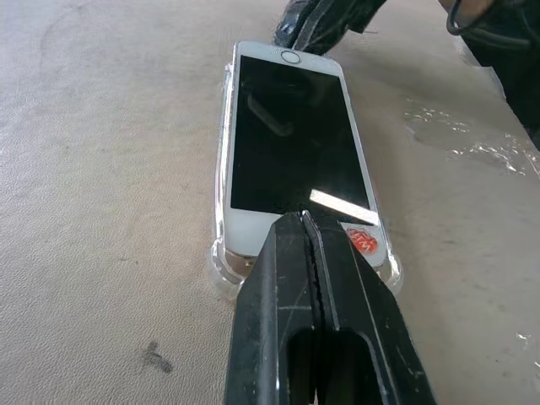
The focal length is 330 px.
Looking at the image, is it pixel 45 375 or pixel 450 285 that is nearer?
pixel 45 375

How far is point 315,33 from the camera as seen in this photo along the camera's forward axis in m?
0.18

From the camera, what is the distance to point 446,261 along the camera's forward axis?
126mm

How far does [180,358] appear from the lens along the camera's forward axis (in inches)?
3.38

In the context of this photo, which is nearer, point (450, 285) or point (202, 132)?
point (450, 285)

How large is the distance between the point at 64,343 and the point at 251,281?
0.171ft

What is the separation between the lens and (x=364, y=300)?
0.06 meters

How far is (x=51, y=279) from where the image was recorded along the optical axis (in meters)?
0.09

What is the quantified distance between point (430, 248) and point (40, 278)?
5.19 inches

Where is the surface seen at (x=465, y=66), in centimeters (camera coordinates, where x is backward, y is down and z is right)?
(-28.2, -11.8, 16.8)

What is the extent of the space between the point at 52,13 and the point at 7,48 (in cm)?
4.8

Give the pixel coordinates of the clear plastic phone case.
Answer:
(220,268)

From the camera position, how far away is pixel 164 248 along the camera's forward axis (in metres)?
0.11

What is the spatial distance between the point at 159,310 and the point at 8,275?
0.136ft

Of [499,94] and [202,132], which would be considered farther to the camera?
[499,94]

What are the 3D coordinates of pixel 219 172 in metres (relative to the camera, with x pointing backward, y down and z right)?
(-0.127, -0.012, -0.019)

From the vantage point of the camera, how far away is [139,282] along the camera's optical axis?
96 millimetres

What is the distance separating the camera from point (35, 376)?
0.08 m
